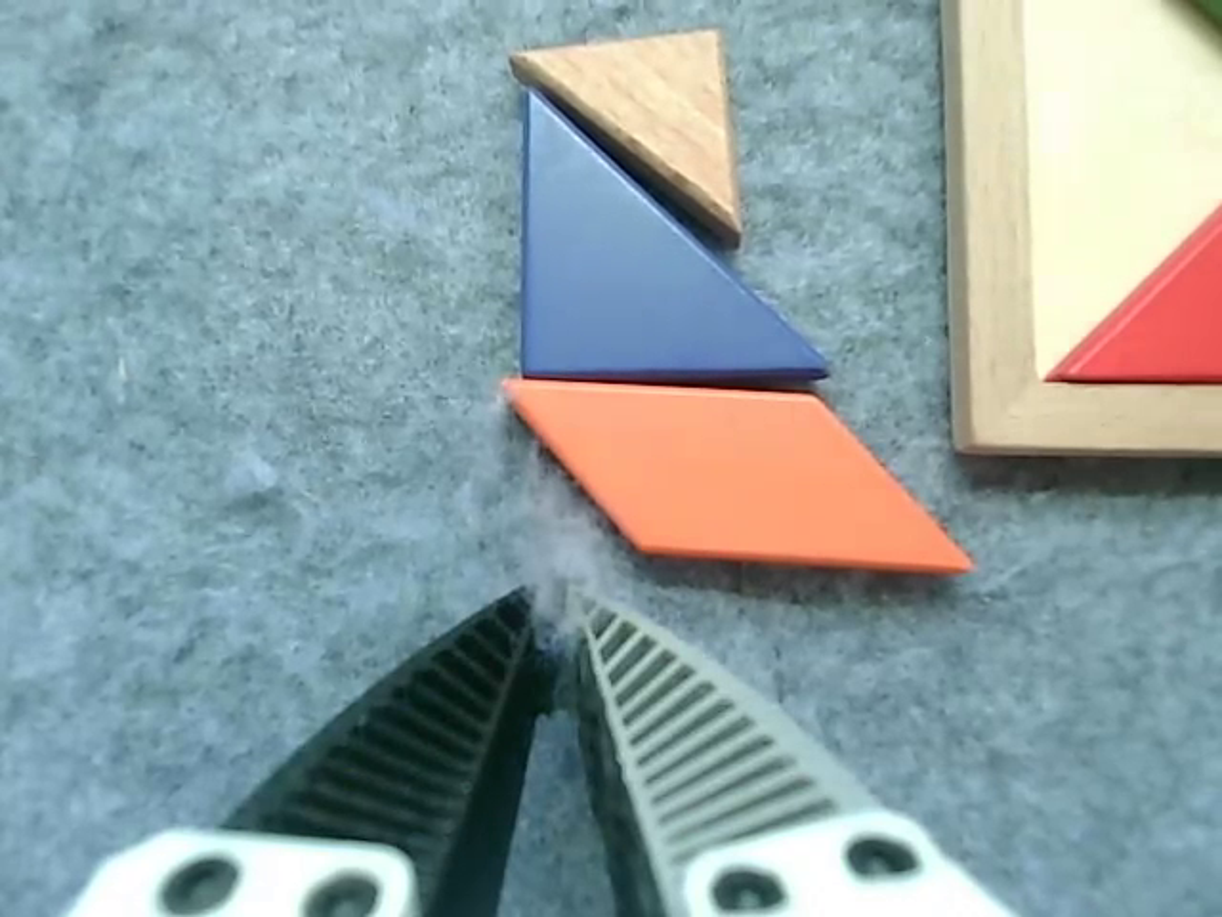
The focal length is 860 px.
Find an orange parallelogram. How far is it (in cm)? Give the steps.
Pixel: (734, 476)
Opposite edges: (731, 561), (742, 389)
Span in the image = sqrt((742 - 731)^2 + (561 - 389)^2) = 172 px
Real span ≈ 2.5 cm
Distance from the camera = focal length * real span / span in the image = 860 * 2.5 / 172 = 12.5 cm
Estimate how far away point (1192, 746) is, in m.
0.126
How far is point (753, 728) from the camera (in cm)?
9.5
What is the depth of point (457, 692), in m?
0.105
